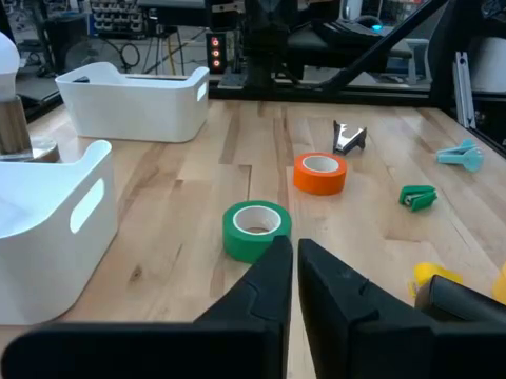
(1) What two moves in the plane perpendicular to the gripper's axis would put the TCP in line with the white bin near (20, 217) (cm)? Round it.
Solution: left: 24 and down: 8
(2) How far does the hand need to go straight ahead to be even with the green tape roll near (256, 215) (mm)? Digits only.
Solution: 195
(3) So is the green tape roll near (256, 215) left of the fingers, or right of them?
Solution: left
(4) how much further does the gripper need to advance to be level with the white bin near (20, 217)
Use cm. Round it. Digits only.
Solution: 20
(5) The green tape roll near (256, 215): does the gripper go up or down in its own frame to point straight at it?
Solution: down
